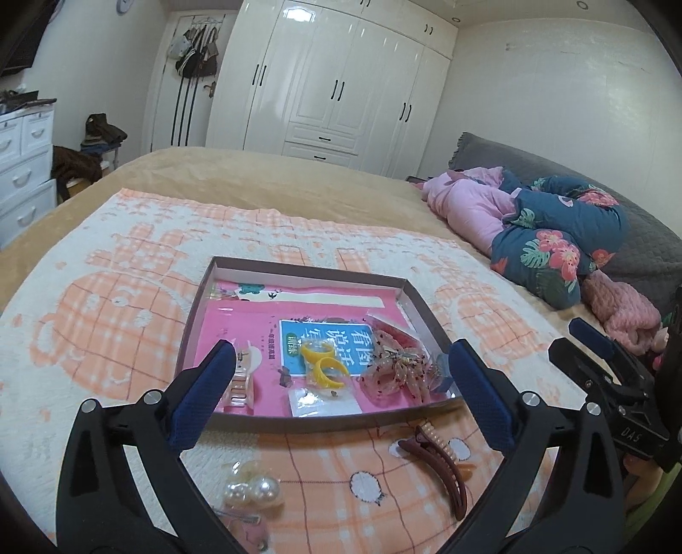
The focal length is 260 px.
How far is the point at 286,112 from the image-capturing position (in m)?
2.19

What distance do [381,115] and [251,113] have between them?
134.2 cm

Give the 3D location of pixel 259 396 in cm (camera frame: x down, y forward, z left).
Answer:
(11.8, 22.1, 7.7)

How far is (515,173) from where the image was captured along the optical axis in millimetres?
1416

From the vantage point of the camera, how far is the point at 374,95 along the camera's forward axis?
7.489ft

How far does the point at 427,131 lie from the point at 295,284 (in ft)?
9.79

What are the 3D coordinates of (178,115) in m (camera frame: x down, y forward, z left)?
(-1.819, 2.223, 1.883)

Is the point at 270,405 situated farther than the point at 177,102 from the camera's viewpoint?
No

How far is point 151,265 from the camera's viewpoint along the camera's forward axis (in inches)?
12.64

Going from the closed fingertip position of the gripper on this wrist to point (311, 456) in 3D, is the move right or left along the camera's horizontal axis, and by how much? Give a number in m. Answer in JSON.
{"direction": "left", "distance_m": 0.024}

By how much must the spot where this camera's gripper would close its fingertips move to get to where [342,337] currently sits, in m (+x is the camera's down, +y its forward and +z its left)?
(0.047, 0.189, -0.002)

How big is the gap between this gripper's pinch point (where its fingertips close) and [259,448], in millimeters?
137

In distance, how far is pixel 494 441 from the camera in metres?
0.06

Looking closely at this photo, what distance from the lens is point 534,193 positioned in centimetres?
71.2

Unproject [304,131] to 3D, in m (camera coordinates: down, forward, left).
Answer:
(-1.405, 2.347, 0.361)

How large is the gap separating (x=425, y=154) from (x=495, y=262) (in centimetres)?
248.2

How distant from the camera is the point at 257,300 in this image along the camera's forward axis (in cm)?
33.8

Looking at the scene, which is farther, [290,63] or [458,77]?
[458,77]

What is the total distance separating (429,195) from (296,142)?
1.67 m

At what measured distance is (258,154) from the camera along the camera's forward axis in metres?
1.43

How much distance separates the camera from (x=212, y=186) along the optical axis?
0.70m

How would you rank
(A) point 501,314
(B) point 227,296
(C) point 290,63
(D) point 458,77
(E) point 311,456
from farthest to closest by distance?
(D) point 458,77 → (C) point 290,63 → (A) point 501,314 → (B) point 227,296 → (E) point 311,456

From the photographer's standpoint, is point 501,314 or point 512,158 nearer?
point 501,314

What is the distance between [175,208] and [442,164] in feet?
8.68

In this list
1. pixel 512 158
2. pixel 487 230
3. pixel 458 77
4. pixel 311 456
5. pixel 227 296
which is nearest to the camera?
pixel 311 456

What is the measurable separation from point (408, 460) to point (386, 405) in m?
0.07

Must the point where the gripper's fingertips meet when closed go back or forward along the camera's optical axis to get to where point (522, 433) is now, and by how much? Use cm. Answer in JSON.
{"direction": "back", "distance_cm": 8.1}
